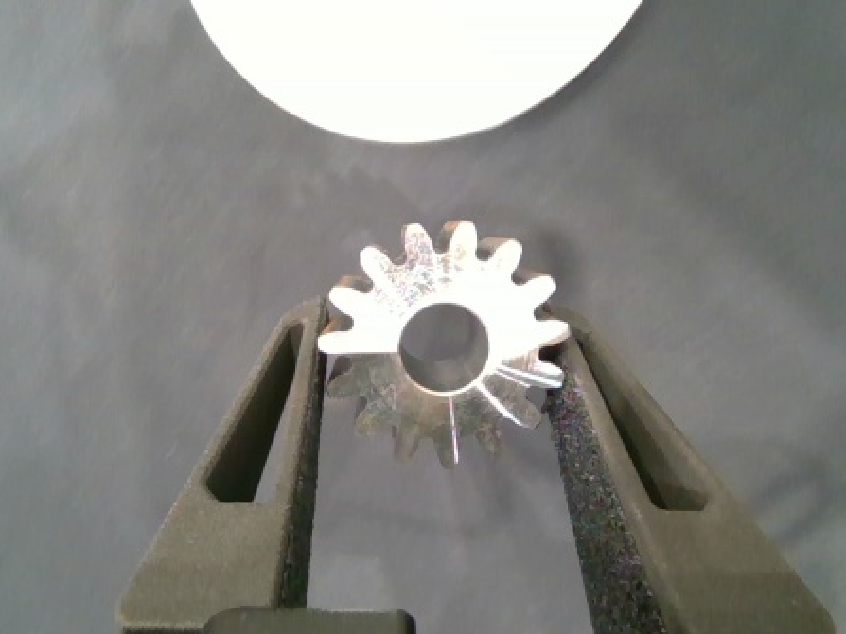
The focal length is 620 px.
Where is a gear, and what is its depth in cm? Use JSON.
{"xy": [441, 400], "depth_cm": 10.4}
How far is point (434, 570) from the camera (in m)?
0.197
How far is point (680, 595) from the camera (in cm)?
6.6
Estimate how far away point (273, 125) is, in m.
0.187
